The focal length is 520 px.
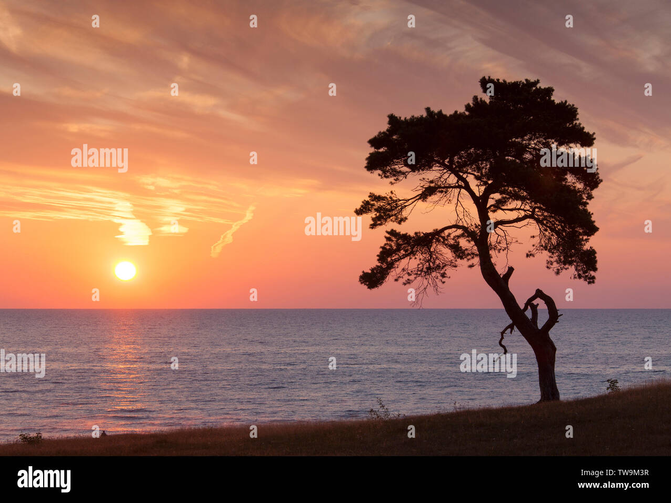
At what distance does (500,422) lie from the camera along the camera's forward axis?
689 inches

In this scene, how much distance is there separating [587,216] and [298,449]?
1376 centimetres

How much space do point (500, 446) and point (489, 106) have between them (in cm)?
1430

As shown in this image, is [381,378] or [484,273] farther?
[381,378]

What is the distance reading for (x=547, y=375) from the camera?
74.4 ft

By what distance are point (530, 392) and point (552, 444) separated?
41587 mm

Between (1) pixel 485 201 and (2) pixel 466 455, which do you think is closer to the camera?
(2) pixel 466 455

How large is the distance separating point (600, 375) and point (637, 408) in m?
53.2

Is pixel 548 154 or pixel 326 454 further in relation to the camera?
pixel 548 154

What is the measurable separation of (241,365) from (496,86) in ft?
214

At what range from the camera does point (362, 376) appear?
214 feet

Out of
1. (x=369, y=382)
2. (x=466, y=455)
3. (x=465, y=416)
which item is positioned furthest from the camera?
(x=369, y=382)

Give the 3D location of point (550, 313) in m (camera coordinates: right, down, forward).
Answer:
(9.59, 2.78, 23.09)

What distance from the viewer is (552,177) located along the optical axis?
21.4m

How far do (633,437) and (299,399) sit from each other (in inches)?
1553

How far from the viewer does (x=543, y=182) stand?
20.3m

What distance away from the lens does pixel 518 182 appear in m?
20.4

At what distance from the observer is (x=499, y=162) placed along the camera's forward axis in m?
20.3

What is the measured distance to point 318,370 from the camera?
71927 mm

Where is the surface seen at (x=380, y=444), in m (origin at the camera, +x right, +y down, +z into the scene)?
(1.41, 6.02, 16.12)

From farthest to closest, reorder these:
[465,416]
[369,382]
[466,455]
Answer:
[369,382] → [465,416] → [466,455]

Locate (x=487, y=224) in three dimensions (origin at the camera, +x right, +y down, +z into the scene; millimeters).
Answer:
(6570, -1148, 22374)

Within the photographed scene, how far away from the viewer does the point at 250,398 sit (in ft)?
168
